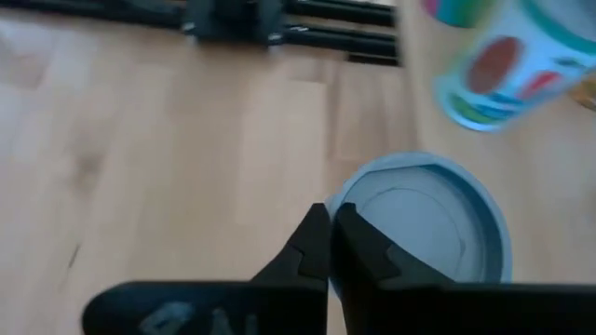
Give me the range from the camera to the point at (432, 237). [cm]
Answer:
10.6 centimeters
The point at (170, 15) is how far from the camera? [cm]
Answer:
37.3 centimeters
Checking: how far is the point at (280, 159) from my camera right now? [cm]
Answer:
34.0 centimeters
Can you tell how far the point at (8, 290) is from the camera? [cm]
Answer:
26.3 centimeters
Is the point at (466, 184) more remote from the camera than the point at (346, 127)? Reply YES or NO.
Answer:
NO
Are the camera and the point at (535, 143) separated by more than 35 centimeters? Reply YES or NO.
Answer:
NO
